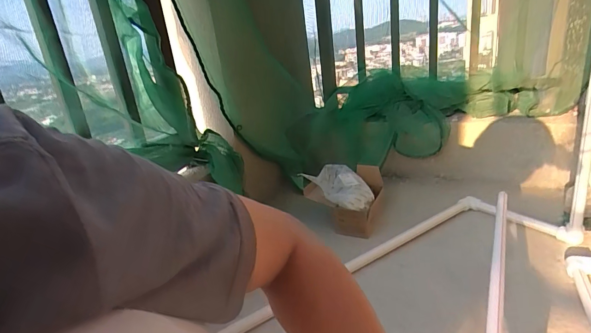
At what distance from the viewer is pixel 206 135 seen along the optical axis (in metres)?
1.05

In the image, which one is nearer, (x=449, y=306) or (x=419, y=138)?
(x=449, y=306)

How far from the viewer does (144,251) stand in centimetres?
18.9

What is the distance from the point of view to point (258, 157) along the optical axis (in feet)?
4.01

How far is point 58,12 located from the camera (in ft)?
2.54

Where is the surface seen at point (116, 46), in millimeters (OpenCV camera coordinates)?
(-436, -292, 886)

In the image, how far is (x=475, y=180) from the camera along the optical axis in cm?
124.3

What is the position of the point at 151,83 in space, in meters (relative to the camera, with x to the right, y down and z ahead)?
(-0.383, -0.222, 0.968)

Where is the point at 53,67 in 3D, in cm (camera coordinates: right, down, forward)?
(-50.3, -20.7, 75.6)

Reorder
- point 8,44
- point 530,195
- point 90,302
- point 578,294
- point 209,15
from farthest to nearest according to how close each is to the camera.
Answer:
point 530,195 → point 209,15 → point 578,294 → point 8,44 → point 90,302

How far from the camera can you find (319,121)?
147.8cm

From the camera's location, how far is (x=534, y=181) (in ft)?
3.80

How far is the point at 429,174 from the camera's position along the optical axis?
128.5 cm

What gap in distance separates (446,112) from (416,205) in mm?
352

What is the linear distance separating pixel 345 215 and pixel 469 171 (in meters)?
0.51

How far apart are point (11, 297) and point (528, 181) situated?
1337 millimetres

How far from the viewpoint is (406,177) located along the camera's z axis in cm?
132.3

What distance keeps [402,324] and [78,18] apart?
953mm

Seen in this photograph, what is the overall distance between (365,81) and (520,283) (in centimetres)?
79.1

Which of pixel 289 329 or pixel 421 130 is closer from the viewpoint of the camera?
pixel 289 329

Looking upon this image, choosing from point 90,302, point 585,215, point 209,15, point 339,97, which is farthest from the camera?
point 339,97

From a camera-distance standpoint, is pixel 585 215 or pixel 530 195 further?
pixel 530 195

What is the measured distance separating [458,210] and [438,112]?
0.37 meters
